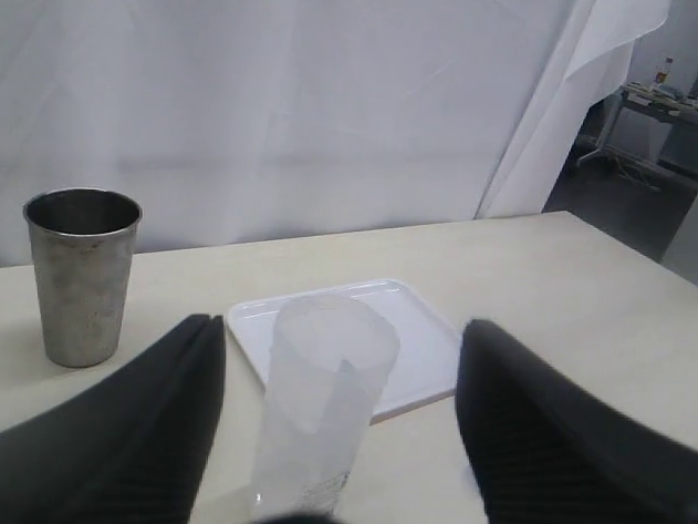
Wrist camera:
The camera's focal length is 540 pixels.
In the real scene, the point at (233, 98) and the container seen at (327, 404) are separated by 0.439 meters, point to point.
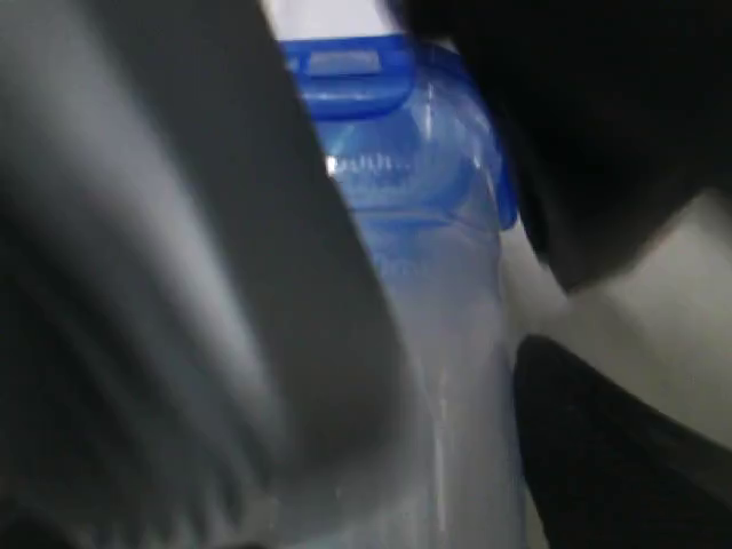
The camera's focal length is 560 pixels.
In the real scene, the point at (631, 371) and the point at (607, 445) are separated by 0.076 meters, point to point.
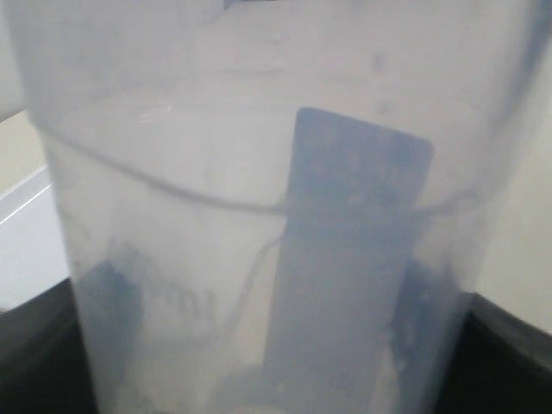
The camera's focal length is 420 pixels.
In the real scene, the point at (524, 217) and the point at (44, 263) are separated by 0.268 meters, point to point.
